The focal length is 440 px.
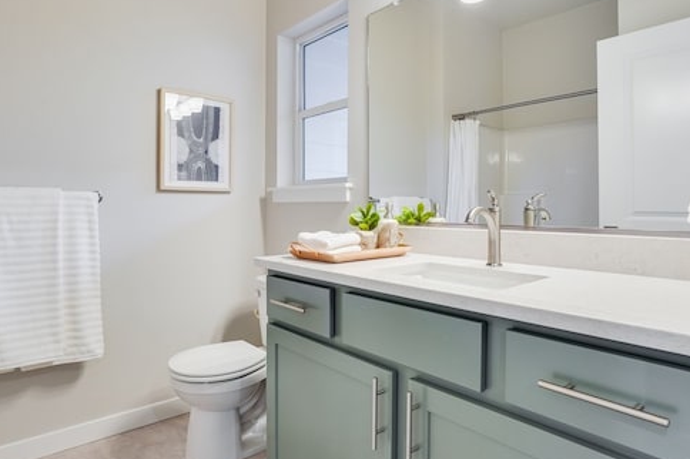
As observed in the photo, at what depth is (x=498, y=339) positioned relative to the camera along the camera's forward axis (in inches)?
37.8

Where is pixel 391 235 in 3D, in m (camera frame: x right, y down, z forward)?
(0.18, 0.02, 1.74)

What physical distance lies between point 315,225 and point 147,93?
1.09 meters

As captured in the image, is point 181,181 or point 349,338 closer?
point 349,338

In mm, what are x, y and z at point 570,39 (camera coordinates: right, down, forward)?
(705, -599, 1405)

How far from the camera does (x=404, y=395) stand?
1.15 metres

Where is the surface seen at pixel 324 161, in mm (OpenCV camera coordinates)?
(-120, -383, 2463)

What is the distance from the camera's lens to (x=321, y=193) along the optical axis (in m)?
2.21

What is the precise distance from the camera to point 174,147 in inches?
88.3

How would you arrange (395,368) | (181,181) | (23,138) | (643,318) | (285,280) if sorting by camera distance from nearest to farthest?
(643,318), (395,368), (285,280), (23,138), (181,181)

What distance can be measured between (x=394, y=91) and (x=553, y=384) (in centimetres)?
141

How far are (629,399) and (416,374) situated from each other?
45 centimetres

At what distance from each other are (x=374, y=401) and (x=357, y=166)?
1.17 metres

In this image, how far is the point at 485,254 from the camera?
5.34ft

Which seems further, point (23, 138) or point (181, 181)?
point (181, 181)

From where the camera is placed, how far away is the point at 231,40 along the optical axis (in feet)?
8.02

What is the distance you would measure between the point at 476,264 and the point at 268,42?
6.12 feet

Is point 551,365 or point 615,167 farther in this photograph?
point 615,167

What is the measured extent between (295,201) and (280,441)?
1219 mm

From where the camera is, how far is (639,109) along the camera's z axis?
1267 millimetres

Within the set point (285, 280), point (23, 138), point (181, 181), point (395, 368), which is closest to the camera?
point (395, 368)

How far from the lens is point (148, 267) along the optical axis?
2208 mm

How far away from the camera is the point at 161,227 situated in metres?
2.23
